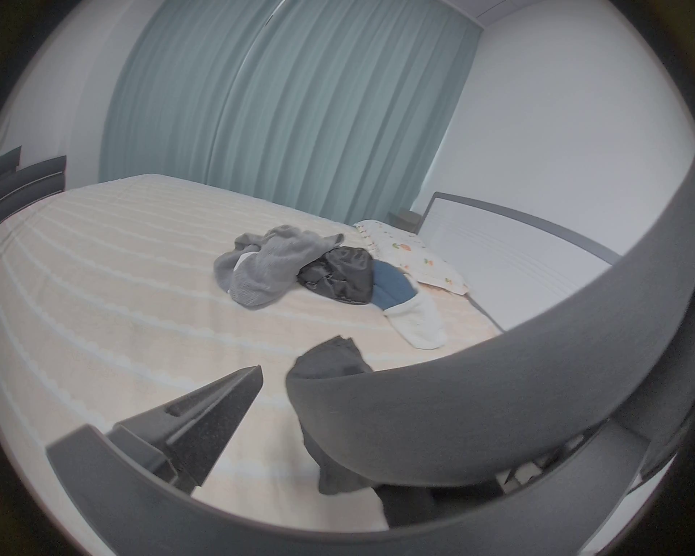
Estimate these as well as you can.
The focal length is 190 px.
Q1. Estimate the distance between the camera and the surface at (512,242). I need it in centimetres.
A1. 59.1 cm

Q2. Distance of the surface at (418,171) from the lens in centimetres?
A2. 139.4 cm

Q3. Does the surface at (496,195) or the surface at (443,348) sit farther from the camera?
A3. the surface at (496,195)

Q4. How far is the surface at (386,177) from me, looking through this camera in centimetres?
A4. 142.5 cm

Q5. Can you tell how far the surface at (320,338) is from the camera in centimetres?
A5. 29.7 cm

